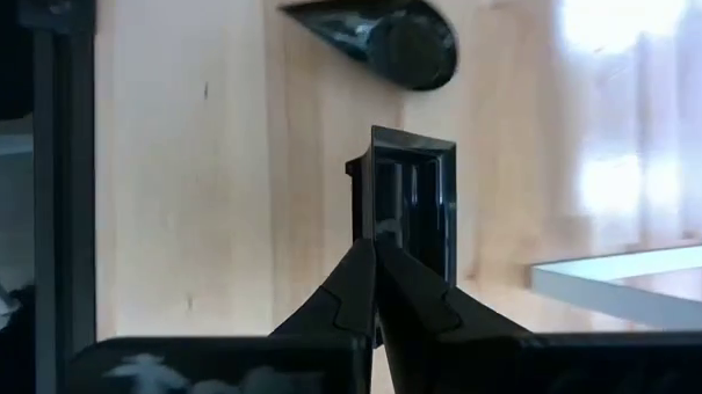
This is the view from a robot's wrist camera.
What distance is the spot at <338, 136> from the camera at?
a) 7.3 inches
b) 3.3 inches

a

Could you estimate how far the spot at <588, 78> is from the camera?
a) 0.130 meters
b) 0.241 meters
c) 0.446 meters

b

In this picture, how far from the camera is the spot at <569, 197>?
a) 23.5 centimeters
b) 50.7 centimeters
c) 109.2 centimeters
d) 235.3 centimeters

a

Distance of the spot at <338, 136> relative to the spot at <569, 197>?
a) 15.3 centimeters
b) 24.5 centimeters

a

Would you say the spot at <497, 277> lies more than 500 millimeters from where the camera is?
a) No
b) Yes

a

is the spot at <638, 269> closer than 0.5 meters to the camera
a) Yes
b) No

a

